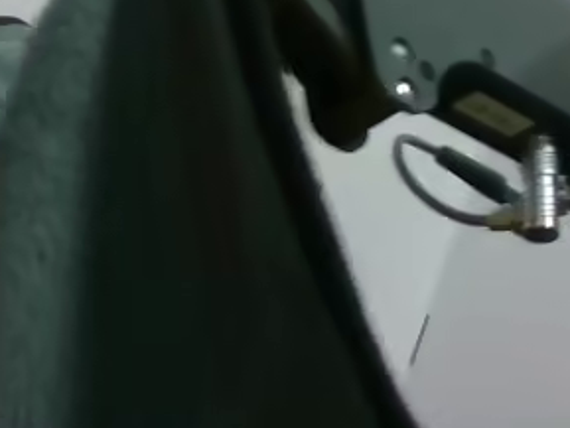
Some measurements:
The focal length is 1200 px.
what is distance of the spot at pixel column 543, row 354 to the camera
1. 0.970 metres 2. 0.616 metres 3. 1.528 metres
1
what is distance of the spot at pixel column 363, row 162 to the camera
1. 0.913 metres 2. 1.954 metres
1
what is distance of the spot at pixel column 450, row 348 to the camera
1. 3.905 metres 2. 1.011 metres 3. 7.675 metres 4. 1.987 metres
2
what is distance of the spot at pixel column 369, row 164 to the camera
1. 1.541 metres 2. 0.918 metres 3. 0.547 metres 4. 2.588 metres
2
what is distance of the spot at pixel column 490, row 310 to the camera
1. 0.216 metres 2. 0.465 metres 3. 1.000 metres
3
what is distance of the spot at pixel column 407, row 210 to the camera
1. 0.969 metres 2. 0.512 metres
1
